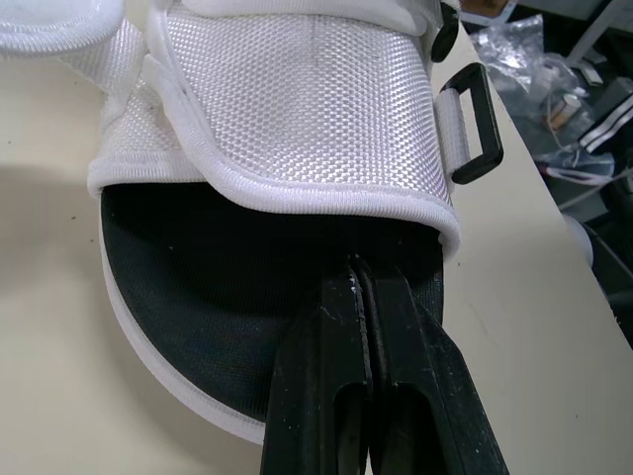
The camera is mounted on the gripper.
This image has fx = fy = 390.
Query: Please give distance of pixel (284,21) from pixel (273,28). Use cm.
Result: They're about 0.4 centimeters apart.
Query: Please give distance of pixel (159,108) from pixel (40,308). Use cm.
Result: They're about 6.1 centimeters apart.
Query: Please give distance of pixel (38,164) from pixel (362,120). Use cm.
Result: They're about 10.7 centimeters apart.
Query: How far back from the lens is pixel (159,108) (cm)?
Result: Depth: 9.9 centimeters.
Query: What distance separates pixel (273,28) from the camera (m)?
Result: Close to 0.101 meters.
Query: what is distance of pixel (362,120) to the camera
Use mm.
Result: It's 92 millimeters away.
